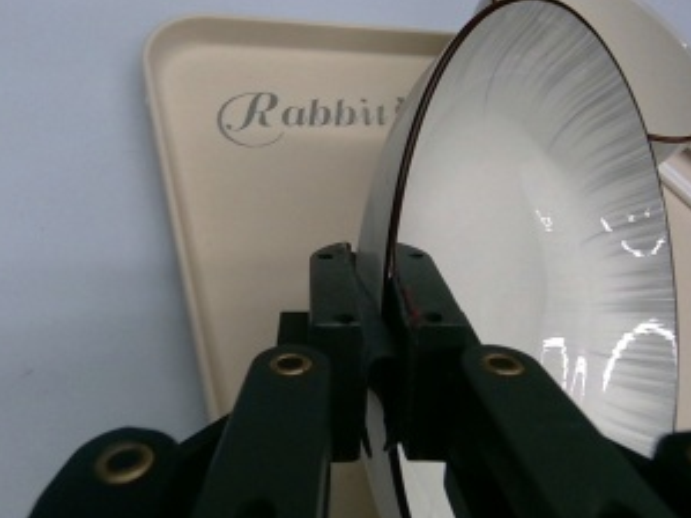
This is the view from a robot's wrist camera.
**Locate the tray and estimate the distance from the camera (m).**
x=278, y=202, 0.207 metres

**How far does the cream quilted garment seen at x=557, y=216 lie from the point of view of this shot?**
not in frame

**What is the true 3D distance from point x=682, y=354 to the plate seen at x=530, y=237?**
about 0.118 metres

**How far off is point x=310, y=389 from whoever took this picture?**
about 0.067 metres

